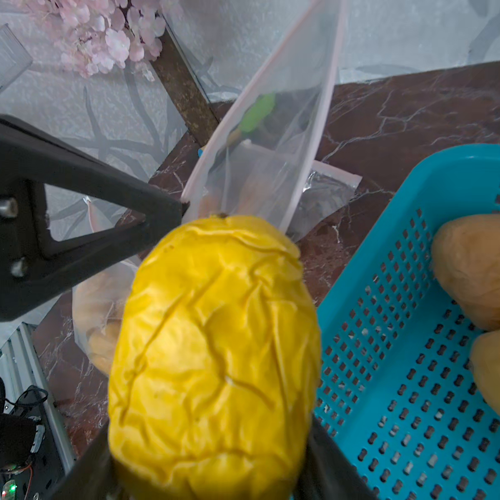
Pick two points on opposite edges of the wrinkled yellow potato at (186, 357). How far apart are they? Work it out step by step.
Real size ≈ 5.1 cm
Endpoints: (113, 357), (321, 357)
Size in pixels = 321 − 113 = 208 px
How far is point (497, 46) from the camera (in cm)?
37.2
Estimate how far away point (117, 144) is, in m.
0.715
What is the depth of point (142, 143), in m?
0.753
